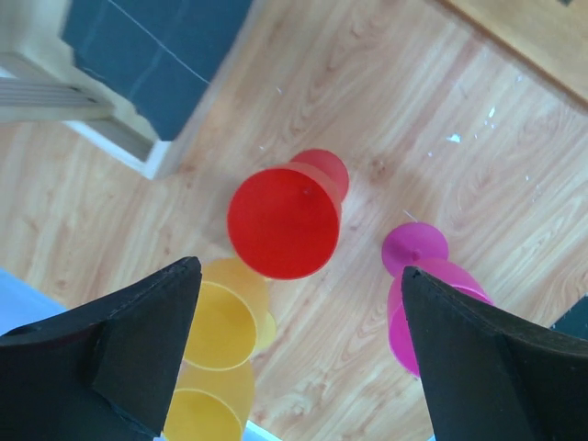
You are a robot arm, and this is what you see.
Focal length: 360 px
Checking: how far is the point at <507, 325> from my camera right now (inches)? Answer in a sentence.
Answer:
Relative to the camera, the point at <507, 325> sits at a depth of 3.3 inches.
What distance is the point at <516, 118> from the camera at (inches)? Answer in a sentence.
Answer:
In camera coordinates, the point at <516, 118> has a depth of 14.0 inches.
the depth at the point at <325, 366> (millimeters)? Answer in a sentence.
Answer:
The point at <325, 366> has a depth from the camera of 481 millimeters.
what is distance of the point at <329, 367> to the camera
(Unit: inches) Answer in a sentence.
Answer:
The estimated depth of the point at <329, 367> from the camera is 18.9 inches.
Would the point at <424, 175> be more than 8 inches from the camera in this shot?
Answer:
yes
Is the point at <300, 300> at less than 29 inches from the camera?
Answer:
yes
